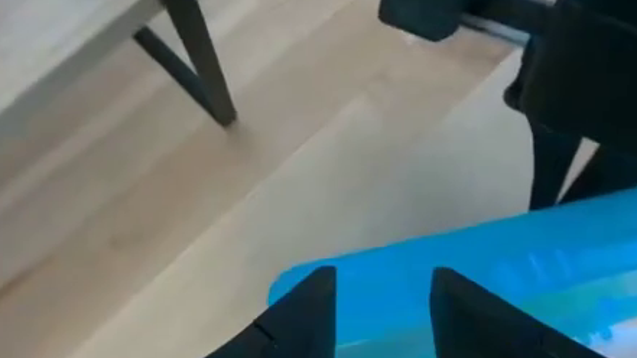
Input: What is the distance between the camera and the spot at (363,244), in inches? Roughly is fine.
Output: 11 in.
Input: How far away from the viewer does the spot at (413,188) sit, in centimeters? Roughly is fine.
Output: 28 cm.
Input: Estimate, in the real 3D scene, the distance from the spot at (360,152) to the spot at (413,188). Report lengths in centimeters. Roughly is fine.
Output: 4 cm.
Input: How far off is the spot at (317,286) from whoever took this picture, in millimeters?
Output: 91 mm.
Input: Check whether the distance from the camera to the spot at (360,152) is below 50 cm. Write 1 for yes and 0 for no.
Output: 1
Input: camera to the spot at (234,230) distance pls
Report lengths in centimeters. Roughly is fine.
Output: 27 cm.
